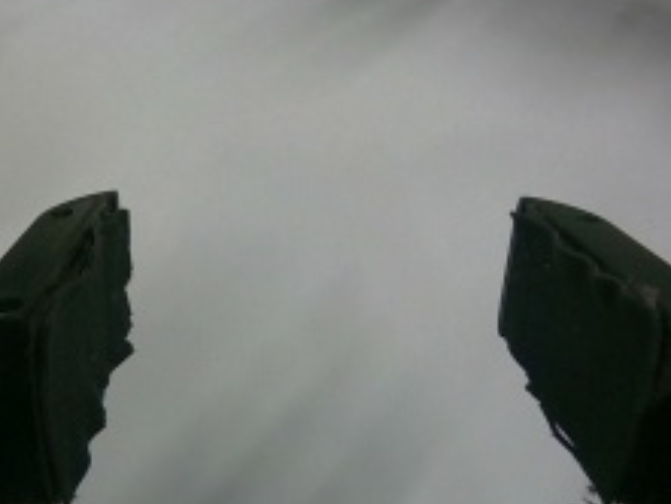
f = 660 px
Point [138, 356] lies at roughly 0.19 m from the camera.
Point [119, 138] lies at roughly 0.23 m from the camera.
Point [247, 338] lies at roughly 0.20 m from the camera.
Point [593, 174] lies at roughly 0.27 m from the camera.
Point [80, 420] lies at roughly 0.08 m from the camera.
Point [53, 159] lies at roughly 0.22 m from the camera.
